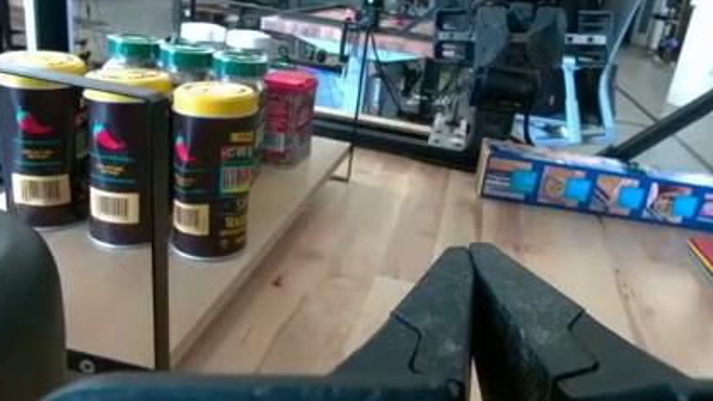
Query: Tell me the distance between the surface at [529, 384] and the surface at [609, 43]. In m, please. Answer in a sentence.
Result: The distance is about 0.57 metres.
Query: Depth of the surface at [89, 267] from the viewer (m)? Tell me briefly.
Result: Roughly 0.36 metres from the viewpoint.
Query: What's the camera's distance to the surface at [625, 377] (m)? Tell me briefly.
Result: 0.06 metres.
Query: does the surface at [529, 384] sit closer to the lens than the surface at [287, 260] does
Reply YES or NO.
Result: YES
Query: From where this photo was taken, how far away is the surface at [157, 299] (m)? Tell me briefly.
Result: 0.27 metres.
